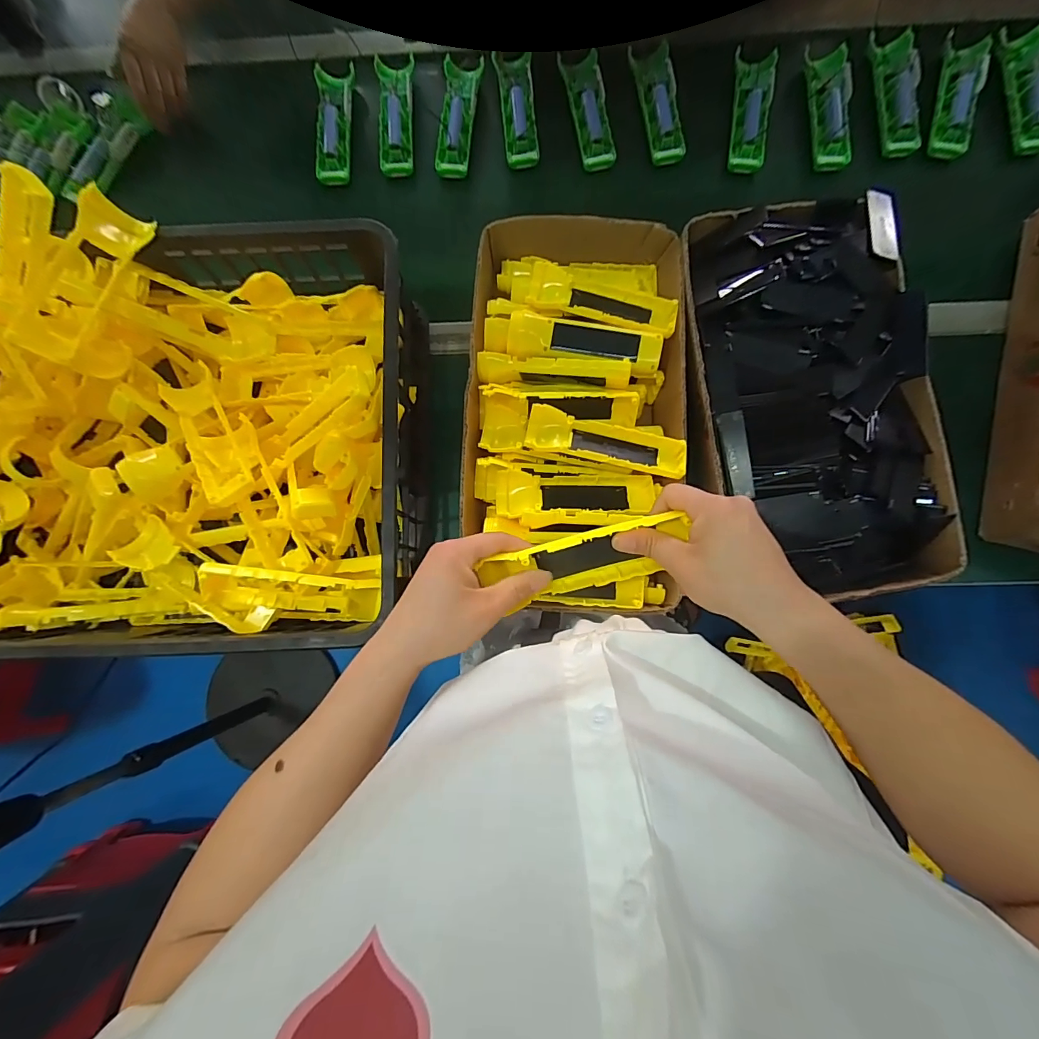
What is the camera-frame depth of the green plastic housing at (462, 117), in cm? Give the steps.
Edges: (462, 68), (453, 179)
Real size across the view ≈ 15.0 cm
Size in the image = sqrt((462 - 453)^2 + (179 - 68)^2) = 111 px
Focal length ≈ 450 px
Distance = focal length * real size / size in the image = 450 * 15.0 / 111 = 60.8 cm
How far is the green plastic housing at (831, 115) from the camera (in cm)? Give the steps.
Edges: (827, 54), (837, 171)
Real size across the view ≈ 15.5 cm
Size in the image = sqrt((837 - 827)^2 + (171 - 54)^2) = 117 px
Distance = focal length * real size / size in the image = 450 * 15.5 / 117 = 59.6 cm
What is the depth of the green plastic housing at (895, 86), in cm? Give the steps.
Edges: (892, 40), (907, 157)
Real size across the view ≈ 15.6 cm
Size in the image = sqrt((907 - 892)^2 + (157 - 40)^2) = 118 px
Distance = focal length * real size / size in the image = 450 * 15.6 / 118 = 59.5 cm
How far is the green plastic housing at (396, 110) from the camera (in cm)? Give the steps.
Edges: (394, 67), (394, 178)
Real size across the view ≈ 15.0 cm
Size in the image = 178 - 67 = 111 px
Distance = focal length * real size / size in the image = 450 * 15.0 / 111 = 60.8 cm
